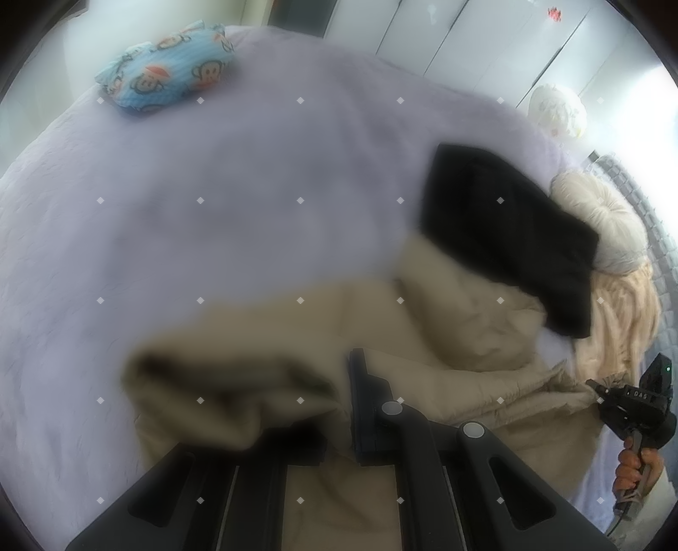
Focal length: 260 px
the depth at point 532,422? About 17.5 cm
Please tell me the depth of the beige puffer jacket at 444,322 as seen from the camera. About 23.6 cm
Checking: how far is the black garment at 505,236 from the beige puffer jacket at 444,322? About 22.9 cm
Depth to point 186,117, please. About 30.5 cm
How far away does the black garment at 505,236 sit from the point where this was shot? About 35.0 cm
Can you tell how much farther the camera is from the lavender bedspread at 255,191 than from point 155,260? About 7.6 cm
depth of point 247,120 About 34.0 cm
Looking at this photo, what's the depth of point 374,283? About 24.5 cm
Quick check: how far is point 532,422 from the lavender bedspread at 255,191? About 39.4 cm
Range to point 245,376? About 6.1 cm
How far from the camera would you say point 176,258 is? About 22.2 cm
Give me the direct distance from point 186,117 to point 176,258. About 27.9 cm
